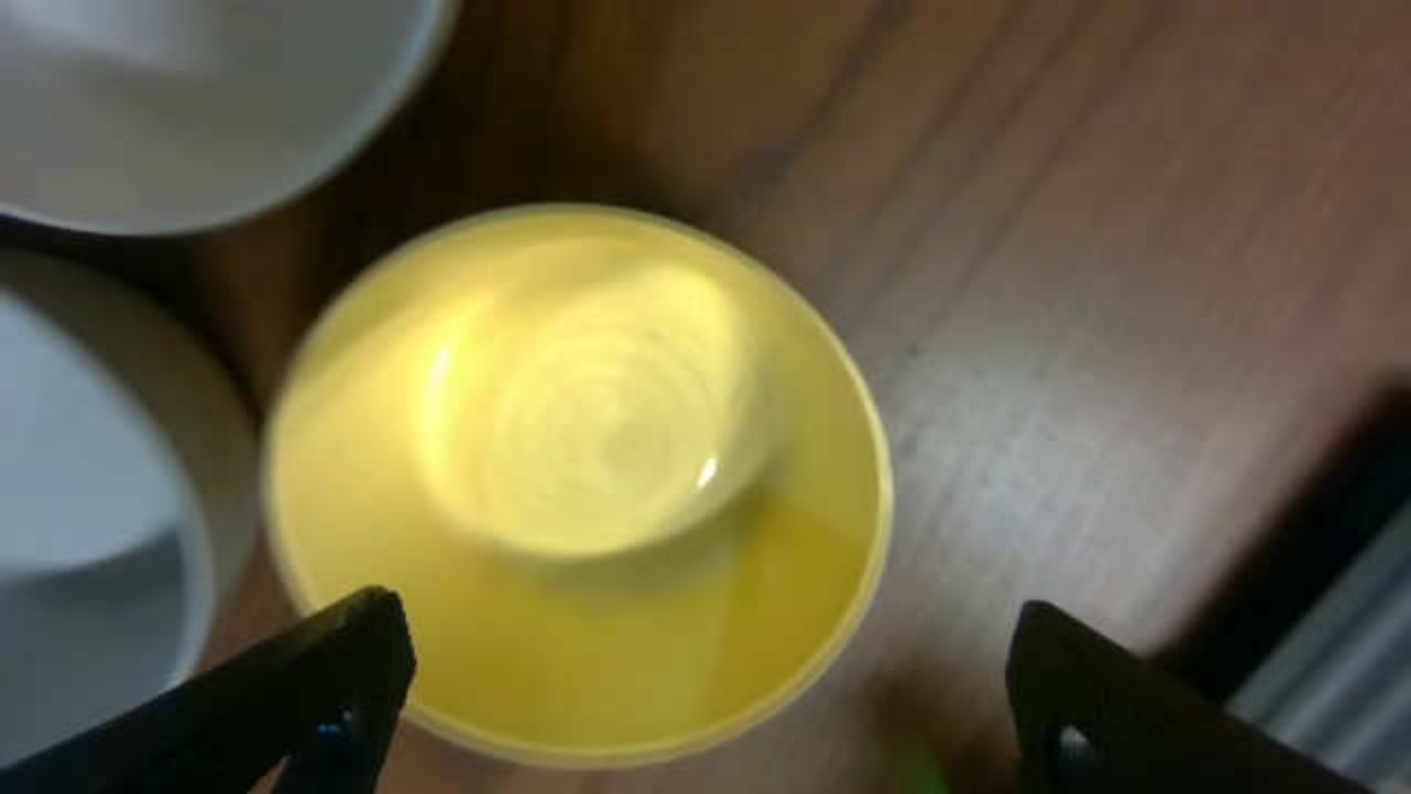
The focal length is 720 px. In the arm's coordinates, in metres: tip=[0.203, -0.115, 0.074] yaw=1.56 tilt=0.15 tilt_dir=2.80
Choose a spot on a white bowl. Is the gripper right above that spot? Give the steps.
White bowl: pixel (188, 106)
Going straight down, the gripper lands at: (683, 433)
Gap right in the picture ≈ -0.107 m
Gap up in the picture ≈ 0.075 m
Picture right, in the arm's axes = (cos(yaw), sin(yaw)) = (cos(1.56), sin(1.56)) = (0.011, 1.000)
Picture up, in the arm's axes = (-sin(yaw), cos(yaw)) = (-1.000, 0.011)
Move = gap right × picture right + gap up × picture up = -0.107 × (0.011, 1.000) + 0.075 × (-1.000, 0.011) = (-0.076, -0.106) m
Target = tip + move = (0.203, -0.115) + (-0.076, -0.106) = (0.127, -0.221) m
Length of the move = √((-0.076)² + (-0.106)²) = 0.130 m
Lined up (within 0.02 m)? 0.130 ≥ 0.02, so no
